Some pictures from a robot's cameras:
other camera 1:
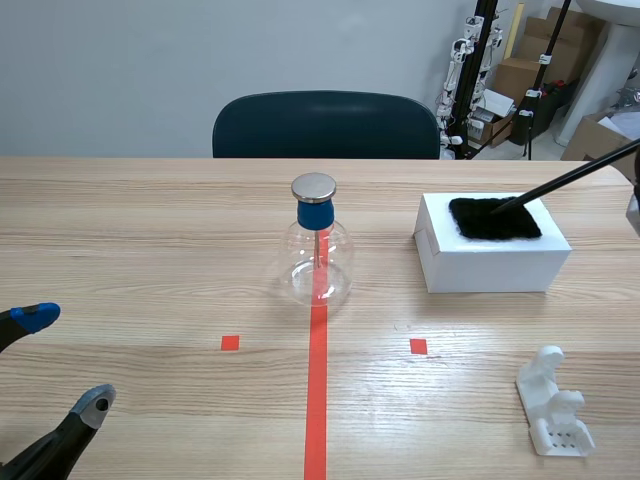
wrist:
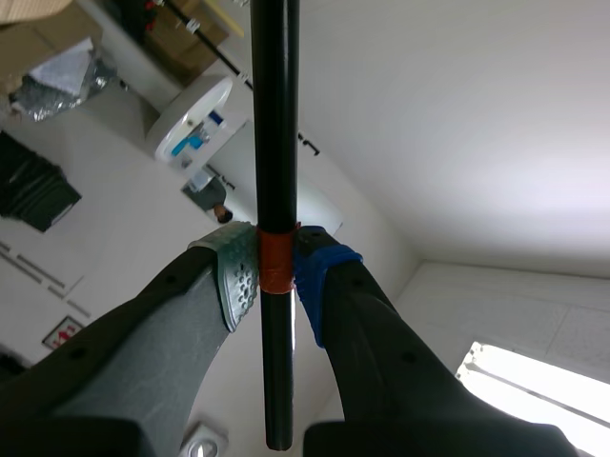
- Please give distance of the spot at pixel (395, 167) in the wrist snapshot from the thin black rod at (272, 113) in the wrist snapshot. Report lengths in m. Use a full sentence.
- A string stretched from the spot at pixel (395, 167) in the wrist snapshot to the thin black rod at (272, 113) in the wrist snapshot would measure 2.11 m.
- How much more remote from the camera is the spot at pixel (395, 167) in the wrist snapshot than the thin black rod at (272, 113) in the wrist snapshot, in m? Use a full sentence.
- Behind the thin black rod at (272, 113) in the wrist snapshot, at a greater camera distance, sits the spot at pixel (395, 167) in the wrist snapshot, by 2.03 m.
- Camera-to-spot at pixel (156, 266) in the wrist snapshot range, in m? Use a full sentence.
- Looking through the camera, the spot at pixel (156, 266) in the wrist snapshot is about 2.07 m away.
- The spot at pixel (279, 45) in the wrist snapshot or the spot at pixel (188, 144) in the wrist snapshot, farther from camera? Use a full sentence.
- Comparing how far the spot at pixel (279, 45) in the wrist snapshot and the spot at pixel (188, 144) in the wrist snapshot are from the camera, the farther is the spot at pixel (188, 144) in the wrist snapshot.
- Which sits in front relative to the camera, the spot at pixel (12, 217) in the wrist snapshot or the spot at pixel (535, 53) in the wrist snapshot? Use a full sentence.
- Of the spot at pixel (12, 217) in the wrist snapshot and the spot at pixel (535, 53) in the wrist snapshot, the one in front from the camera's view is the spot at pixel (535, 53) in the wrist snapshot.
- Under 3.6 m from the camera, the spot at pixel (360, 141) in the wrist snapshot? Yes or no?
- Yes
